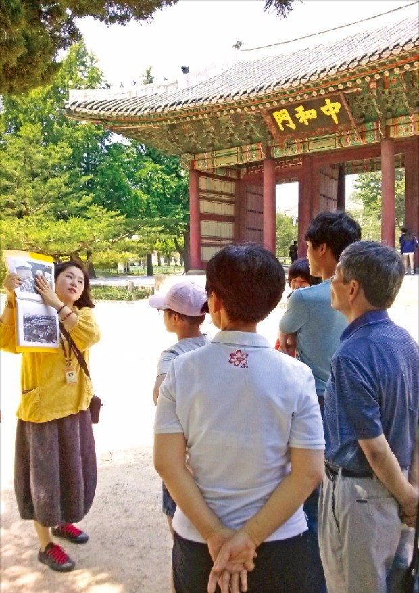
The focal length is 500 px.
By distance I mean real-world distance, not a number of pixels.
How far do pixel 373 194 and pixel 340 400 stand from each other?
32180 millimetres

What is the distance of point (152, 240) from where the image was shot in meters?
20.2

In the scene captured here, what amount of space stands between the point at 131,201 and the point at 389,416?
23007mm

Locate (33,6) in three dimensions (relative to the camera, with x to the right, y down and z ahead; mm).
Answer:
(-1128, -1858, 3182)

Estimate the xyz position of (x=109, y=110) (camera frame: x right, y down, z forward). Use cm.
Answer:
(-248, -459, 1227)

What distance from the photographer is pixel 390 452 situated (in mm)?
1376

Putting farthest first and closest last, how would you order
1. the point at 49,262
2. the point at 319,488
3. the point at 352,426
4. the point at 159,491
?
the point at 159,491 > the point at 49,262 > the point at 319,488 > the point at 352,426

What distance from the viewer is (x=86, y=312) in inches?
98.1

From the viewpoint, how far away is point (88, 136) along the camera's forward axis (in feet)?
78.6

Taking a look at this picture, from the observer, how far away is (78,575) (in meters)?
2.35

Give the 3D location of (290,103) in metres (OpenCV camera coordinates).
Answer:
(1.77, -4.18, 10.77)

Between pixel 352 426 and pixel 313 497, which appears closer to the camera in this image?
pixel 352 426

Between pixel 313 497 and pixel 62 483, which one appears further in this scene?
pixel 62 483

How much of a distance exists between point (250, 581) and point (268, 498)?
0.66 ft

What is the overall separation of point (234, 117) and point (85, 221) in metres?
9.05

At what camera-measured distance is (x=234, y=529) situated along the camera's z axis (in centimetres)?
117

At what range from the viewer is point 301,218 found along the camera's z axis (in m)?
13.1

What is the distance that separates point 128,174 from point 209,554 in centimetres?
2438

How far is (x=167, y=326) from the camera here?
190 centimetres

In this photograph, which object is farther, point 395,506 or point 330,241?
point 330,241

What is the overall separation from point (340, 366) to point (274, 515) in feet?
1.50

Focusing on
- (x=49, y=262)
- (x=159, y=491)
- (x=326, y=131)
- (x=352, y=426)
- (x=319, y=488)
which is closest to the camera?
(x=352, y=426)

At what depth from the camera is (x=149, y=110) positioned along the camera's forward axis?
38.1 ft
